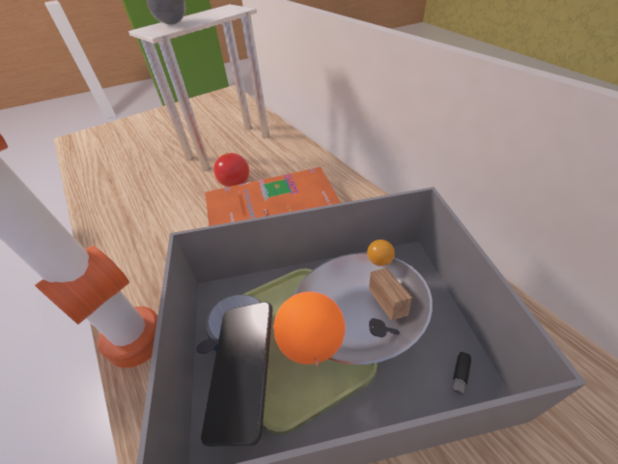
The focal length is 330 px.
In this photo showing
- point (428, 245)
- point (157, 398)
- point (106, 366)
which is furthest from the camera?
point (428, 245)

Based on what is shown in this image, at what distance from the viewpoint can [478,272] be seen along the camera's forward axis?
421 millimetres

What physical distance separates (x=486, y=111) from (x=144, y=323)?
60.6 centimetres

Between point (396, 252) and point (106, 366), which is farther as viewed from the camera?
point (396, 252)

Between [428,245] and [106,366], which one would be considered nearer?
[106,366]

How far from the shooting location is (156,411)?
1.034 feet

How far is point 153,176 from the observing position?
78.1 cm

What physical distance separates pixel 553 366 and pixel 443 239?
213mm

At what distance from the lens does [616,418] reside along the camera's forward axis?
37.9 centimetres

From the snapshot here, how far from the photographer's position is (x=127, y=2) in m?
1.865

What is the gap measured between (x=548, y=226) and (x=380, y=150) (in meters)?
0.380

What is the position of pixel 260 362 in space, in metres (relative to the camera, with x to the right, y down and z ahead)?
(-0.055, 0.147, 0.366)

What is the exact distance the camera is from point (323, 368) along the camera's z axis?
1.417ft

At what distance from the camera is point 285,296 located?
0.515m

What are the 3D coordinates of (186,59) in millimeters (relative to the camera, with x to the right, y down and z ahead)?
(-823, -1161, 2199)

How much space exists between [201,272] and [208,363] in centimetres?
14.5

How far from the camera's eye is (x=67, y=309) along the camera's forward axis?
0.342 meters
